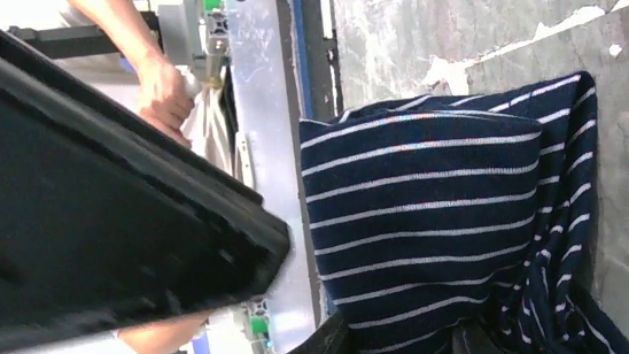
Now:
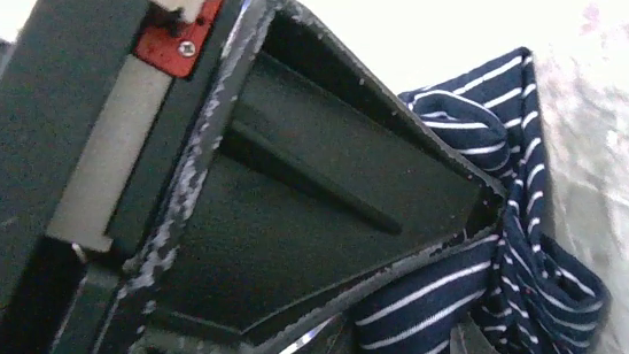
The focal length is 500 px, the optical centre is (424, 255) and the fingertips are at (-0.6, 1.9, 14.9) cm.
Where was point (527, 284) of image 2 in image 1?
[540, 343]
